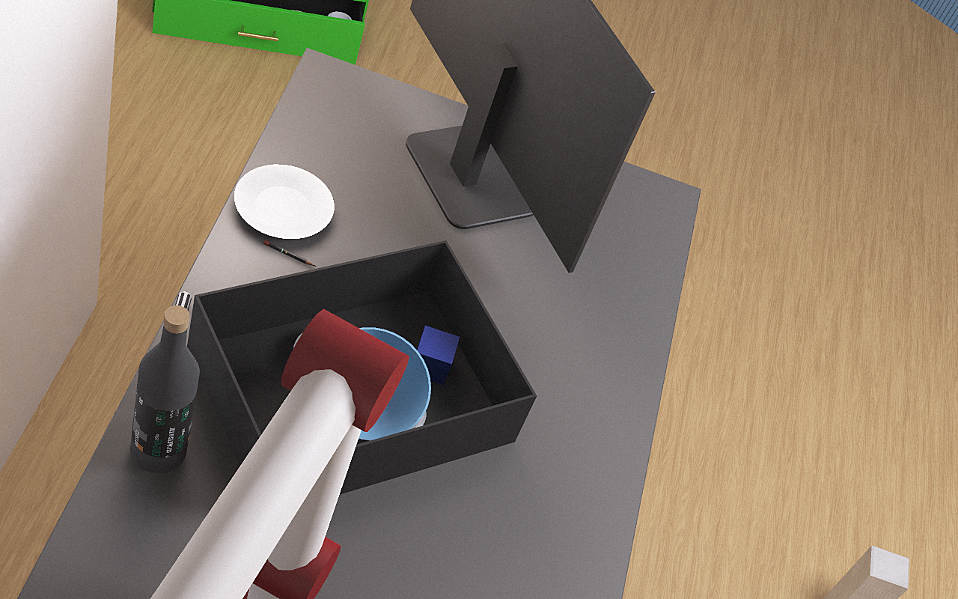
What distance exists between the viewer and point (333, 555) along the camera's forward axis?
5.515ft

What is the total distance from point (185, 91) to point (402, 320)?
177.0 cm

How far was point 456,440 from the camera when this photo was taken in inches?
79.19

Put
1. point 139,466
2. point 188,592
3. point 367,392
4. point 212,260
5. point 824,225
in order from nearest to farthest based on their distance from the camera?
1. point 188,592
2. point 367,392
3. point 139,466
4. point 212,260
5. point 824,225

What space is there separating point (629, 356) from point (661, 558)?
3.452ft

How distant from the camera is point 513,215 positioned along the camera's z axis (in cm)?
238.7

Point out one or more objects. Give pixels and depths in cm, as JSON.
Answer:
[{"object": "bottle", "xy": [165, 398], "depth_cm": 179.4}, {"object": "plate", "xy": [284, 201], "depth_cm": 228.7}]

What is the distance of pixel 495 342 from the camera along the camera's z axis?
6.839 ft

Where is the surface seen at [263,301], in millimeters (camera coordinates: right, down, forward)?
(-312, 3, 2061)

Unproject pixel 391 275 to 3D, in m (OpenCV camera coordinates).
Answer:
(-0.133, -0.036, 2.163)

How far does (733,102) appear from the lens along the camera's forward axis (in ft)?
14.021

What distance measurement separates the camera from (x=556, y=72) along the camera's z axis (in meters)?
2.116

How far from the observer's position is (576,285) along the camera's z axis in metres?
2.335

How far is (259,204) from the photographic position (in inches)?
89.38

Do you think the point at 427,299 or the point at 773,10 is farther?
the point at 773,10

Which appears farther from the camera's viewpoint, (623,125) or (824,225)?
(824,225)

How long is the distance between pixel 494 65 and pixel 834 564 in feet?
5.425

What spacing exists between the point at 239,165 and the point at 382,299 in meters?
1.526
